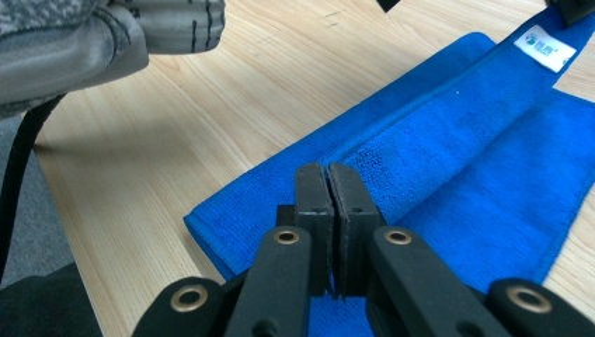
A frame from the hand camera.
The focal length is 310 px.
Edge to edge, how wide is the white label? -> 2.0 cm.
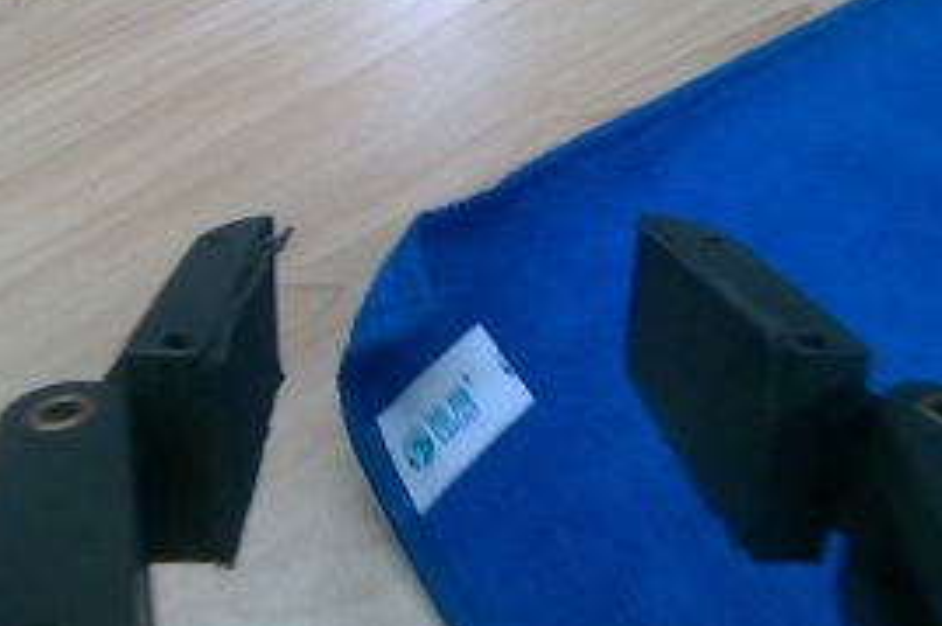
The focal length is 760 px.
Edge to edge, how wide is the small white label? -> 2.1 cm.
